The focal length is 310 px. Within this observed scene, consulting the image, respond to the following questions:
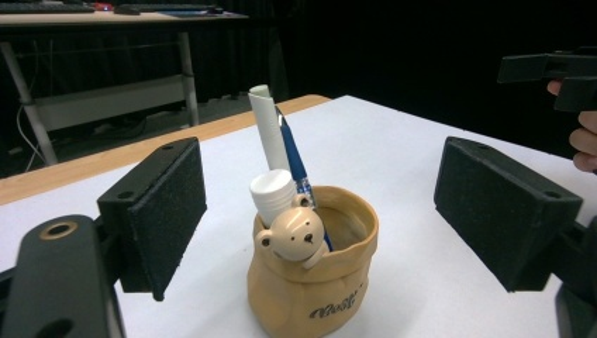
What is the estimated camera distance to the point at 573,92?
21.2cm

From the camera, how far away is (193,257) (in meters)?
0.262

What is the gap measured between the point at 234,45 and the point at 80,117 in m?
1.265

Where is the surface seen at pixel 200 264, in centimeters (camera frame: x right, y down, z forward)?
(-8.2, 7.9, 25.5)

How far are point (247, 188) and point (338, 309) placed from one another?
7.71 inches

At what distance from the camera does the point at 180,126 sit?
2.035 m

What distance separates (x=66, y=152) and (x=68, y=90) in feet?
1.142

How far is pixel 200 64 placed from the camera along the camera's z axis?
2.250 metres

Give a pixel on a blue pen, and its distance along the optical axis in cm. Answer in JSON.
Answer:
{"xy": [294, 157], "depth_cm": 20.5}

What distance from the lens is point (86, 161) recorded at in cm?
41.9

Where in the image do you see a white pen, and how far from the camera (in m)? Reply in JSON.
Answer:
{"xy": [269, 130], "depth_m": 0.178}

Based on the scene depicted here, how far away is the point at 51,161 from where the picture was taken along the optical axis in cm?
140.6

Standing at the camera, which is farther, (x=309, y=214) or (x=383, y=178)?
(x=383, y=178)

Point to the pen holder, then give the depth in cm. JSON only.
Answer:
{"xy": [314, 282], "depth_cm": 17.2}

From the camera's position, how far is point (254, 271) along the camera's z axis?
0.204 m

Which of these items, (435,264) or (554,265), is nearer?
(554,265)

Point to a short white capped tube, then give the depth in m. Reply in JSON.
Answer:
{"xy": [273, 192], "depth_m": 0.169}

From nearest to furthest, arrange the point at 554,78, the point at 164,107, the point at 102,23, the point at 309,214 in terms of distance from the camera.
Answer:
the point at 309,214
the point at 554,78
the point at 102,23
the point at 164,107

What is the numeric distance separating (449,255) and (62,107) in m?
1.739

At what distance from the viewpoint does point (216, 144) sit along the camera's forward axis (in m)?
0.446

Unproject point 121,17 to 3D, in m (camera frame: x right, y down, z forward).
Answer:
(-0.652, -0.562, 1.121)
